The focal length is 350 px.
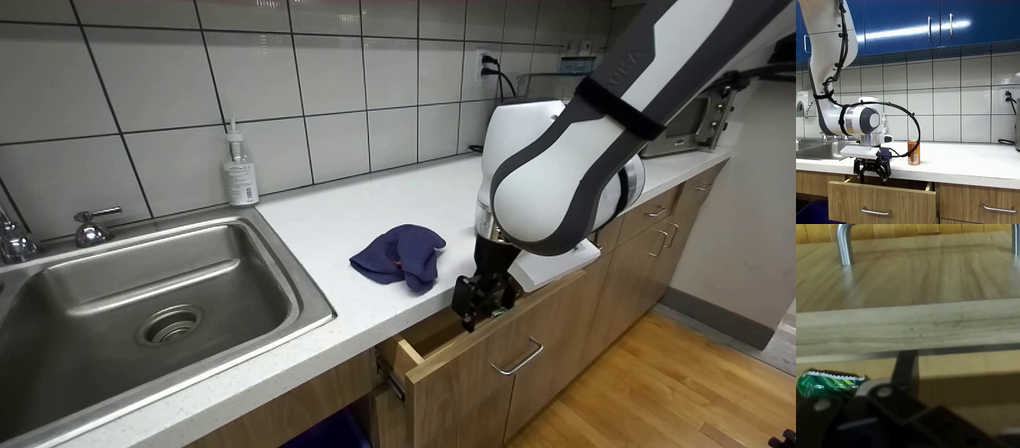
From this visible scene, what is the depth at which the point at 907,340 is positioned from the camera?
0.492 ft

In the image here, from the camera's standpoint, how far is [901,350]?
148 mm

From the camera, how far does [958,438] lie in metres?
0.088

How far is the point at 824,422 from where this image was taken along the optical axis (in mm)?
104

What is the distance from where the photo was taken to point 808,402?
0.114m

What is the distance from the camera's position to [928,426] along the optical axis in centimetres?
9.2

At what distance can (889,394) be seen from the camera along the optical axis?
0.116 m

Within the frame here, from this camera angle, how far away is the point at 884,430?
0.386ft

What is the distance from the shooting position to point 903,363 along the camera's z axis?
0.452 ft
